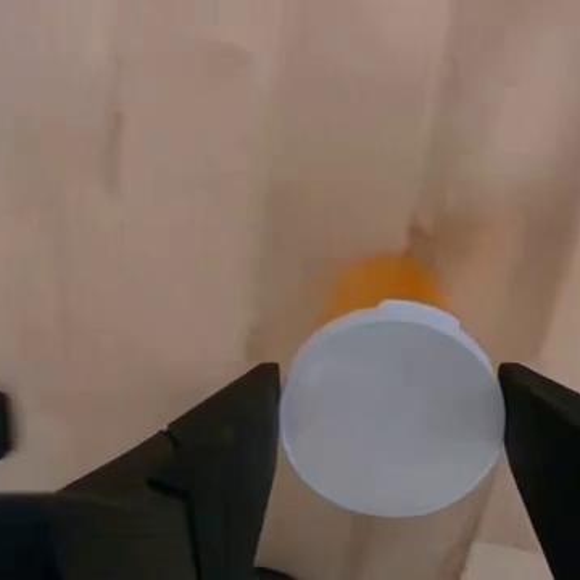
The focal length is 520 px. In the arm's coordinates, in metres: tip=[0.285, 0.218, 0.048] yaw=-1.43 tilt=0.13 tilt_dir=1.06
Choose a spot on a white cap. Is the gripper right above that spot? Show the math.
White cap: pixel (390, 395)
Going straight down, the gripper lands at: (396, 381)
Gap right in the image ≈ -0.001 m
Gap up in the image ≈ 0.002 m
Image right, in the arm's axes = (cos(yaw), sin(yaw)) = (cos(-1.43), sin(-1.43)) = (0.140, -0.990)
Image up, in the arm's axes = (-sin(yaw), cos(yaw)) = (0.990, 0.140)
Move = gap right × image right + gap up × image up = -0.001 × (0.140, -0.990) + 0.002 × (0.990, 0.140) = (0.002, 0.001) m
Target = tip + move = (0.285, 0.218) + (0.002, 0.001) = (0.287, 0.219) m
Distance to move = √(0.002² + 0.001²) = 0.002 m
Lined up (within 0.02 m)? 0.002 < 0.02, so yes
